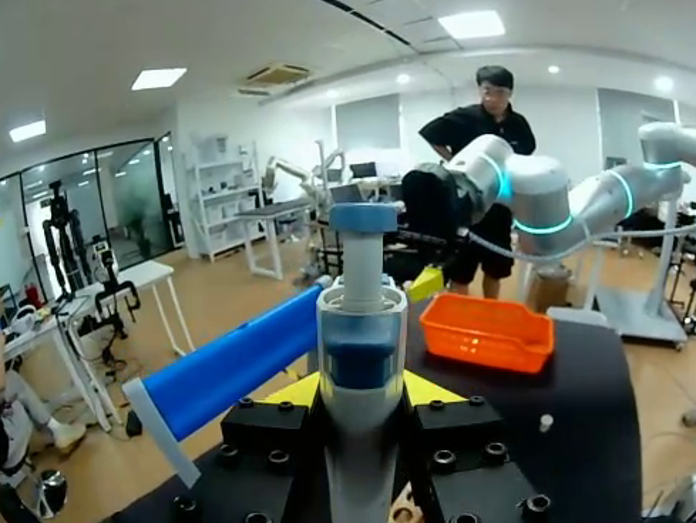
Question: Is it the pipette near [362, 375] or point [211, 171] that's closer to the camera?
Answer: pipette near [362, 375]

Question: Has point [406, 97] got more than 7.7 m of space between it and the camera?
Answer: No.

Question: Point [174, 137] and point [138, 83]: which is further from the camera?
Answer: point [174, 137]

